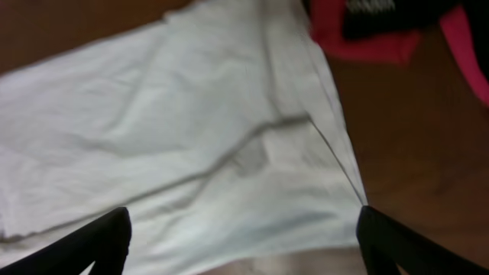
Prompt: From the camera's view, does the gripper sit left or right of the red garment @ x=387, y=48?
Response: Left.

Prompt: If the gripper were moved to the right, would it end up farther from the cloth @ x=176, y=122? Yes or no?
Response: Yes.

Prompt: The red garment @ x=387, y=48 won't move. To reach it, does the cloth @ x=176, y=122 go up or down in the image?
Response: Up.

